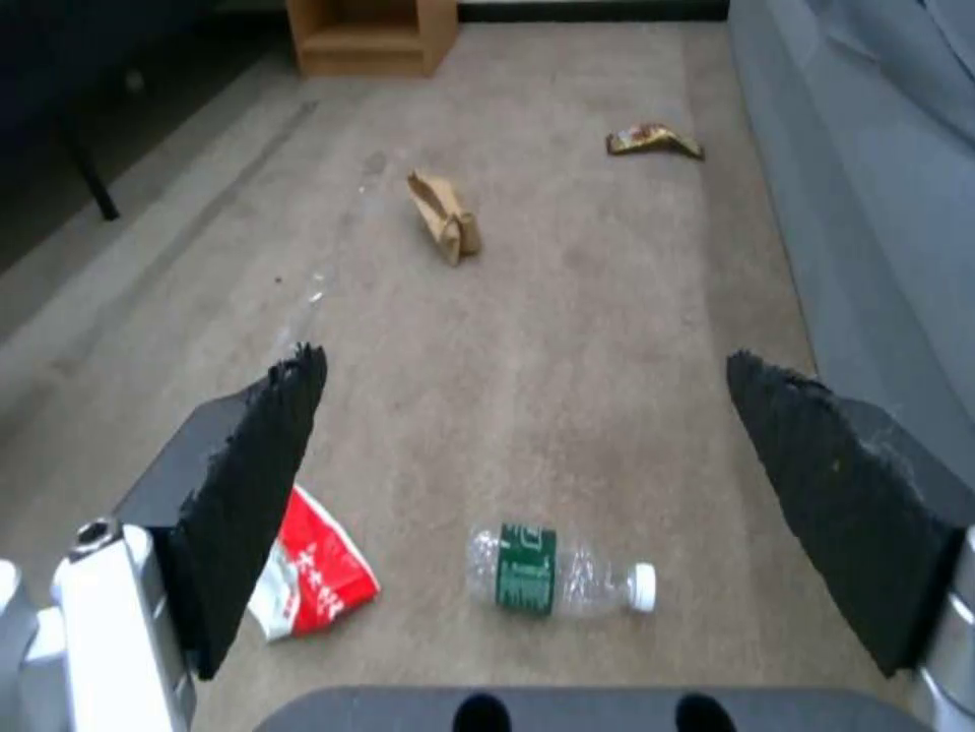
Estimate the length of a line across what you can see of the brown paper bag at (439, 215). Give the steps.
Physical size ≈ 6.4 cm
Edge pixels: (426, 222), (461, 204)
Size in the image = √((461 - 426)² + (222 - 204)²) = 39 px
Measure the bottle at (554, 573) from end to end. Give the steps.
Physical size ≈ 17.6 cm
Edge pixels: (466, 557), (655, 593)
Size in the image = √((655 - 466)² + (593 - 557)²) = 192 px
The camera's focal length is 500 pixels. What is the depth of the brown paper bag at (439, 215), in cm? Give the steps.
Depth = focal length × physical size / size in the image = 500 × 6.4 / 39 = 82.1 cm
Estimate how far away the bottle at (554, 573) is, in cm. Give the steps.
Depth = focal length × physical size / size in the image = 500 × 17.6 / 192 = 45.8 cm
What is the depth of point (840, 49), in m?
0.620
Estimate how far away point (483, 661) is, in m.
0.466
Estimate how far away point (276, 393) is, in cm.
9.6
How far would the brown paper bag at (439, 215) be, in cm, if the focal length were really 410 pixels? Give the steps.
Depth = focal length × physical size / size in the image = 410 × 6.4 / 39 = 67.3 cm
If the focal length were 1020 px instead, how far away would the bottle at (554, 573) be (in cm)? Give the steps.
Depth = focal length × physical size / size in the image = 1020 × 17.6 / 192 = 93.5 cm
